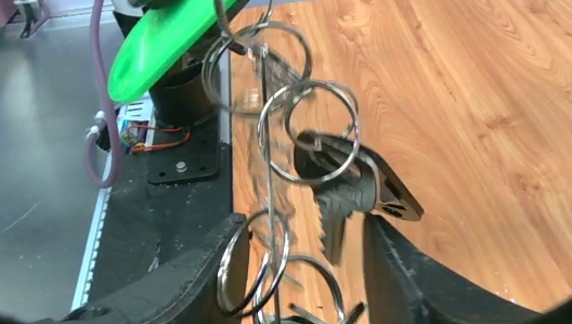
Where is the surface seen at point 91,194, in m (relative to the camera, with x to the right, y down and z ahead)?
(-0.189, 0.032, 0.462)

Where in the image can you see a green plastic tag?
(172, 27)

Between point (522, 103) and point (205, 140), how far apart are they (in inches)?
13.63

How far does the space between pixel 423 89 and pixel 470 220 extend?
189 millimetres

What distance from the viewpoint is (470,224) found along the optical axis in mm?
394

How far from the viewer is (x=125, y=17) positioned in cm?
41.2

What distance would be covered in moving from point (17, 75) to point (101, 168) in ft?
0.810

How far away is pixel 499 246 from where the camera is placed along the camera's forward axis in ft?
1.235

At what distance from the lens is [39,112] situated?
0.568m

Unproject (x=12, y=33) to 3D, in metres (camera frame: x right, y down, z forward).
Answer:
(-0.408, -0.193, 0.714)

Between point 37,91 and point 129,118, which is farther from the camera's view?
point 37,91

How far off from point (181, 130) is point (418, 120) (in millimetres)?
254

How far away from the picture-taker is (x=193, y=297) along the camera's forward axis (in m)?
0.087

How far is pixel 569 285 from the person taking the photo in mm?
345

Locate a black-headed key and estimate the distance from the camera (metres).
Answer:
(353,186), 0.130 metres

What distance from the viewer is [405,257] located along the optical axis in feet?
0.335

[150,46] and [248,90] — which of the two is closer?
[150,46]

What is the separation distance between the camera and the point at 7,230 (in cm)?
44.2

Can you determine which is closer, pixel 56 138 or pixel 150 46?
pixel 150 46
